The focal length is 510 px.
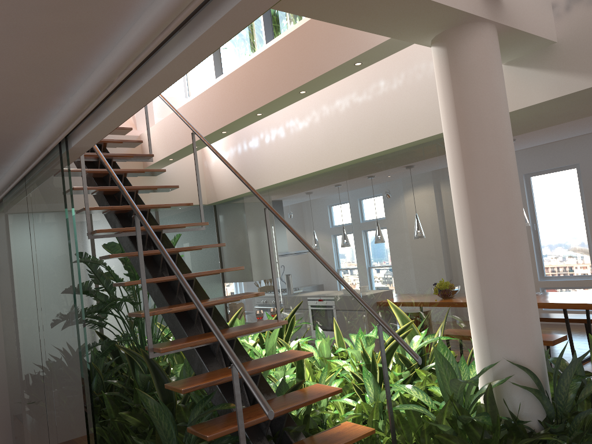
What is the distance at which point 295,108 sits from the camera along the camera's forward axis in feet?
15.8

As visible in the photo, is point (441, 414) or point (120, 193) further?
point (120, 193)

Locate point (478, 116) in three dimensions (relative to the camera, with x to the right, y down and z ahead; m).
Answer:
(0.89, -0.51, 2.48)

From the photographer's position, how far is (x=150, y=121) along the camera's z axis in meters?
6.00

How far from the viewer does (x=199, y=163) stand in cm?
628

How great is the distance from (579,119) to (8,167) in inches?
200

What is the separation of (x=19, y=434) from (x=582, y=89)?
4977 mm

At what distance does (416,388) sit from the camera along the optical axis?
263cm

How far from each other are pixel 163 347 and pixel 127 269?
80.4 inches

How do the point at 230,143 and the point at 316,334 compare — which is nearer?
the point at 316,334

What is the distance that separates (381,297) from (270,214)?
1.71 meters

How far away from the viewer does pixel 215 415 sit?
3101mm

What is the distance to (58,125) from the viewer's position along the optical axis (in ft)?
7.79

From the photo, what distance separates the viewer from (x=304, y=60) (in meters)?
3.51

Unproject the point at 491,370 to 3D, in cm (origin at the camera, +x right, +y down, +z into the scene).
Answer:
(94, 72, 247)

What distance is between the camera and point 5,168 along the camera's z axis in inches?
134

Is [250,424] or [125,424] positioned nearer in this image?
[250,424]

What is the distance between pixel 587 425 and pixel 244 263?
3.98 meters

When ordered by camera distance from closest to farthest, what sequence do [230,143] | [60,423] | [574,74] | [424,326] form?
1. [574,74]
2. [60,423]
3. [424,326]
4. [230,143]

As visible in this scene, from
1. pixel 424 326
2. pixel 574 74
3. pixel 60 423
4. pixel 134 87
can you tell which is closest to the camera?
pixel 134 87

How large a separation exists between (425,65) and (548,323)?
5.78 metres

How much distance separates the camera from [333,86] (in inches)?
174

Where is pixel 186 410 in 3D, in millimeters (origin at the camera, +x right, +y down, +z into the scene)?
(-641, 1105, 3001)
